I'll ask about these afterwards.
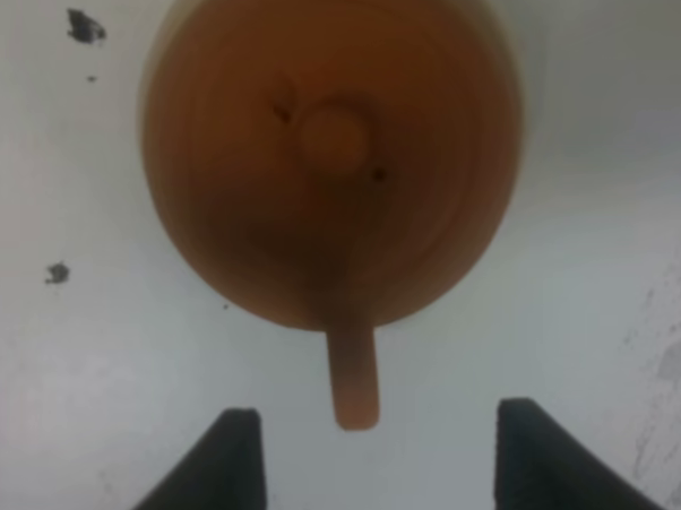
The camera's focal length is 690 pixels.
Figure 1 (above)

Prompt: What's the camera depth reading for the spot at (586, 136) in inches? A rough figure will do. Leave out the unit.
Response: 8

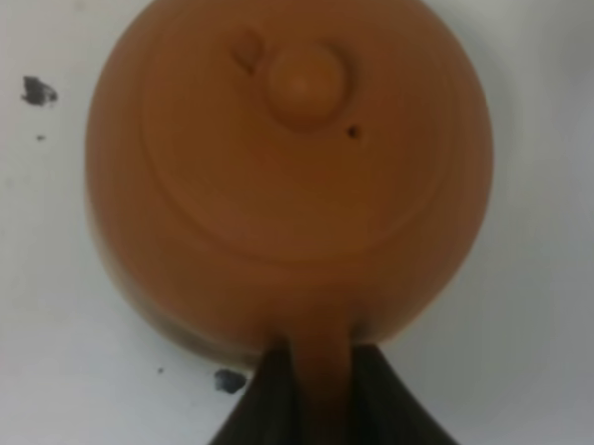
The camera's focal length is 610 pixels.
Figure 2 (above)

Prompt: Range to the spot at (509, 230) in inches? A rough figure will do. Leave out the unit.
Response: 7

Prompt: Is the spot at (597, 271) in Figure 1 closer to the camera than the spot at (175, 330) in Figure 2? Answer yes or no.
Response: no

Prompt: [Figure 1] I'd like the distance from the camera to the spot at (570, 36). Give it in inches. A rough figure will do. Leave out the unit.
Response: 8

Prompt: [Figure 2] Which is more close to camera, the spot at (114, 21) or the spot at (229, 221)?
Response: spot at (229, 221)

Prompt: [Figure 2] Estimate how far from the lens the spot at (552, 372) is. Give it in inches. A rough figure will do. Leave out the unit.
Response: 7

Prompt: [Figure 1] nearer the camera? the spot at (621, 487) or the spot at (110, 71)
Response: spot at (621, 487)

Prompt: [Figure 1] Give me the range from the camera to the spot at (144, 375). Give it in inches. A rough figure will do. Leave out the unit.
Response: 9

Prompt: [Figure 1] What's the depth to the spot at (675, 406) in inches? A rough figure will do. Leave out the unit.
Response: 9

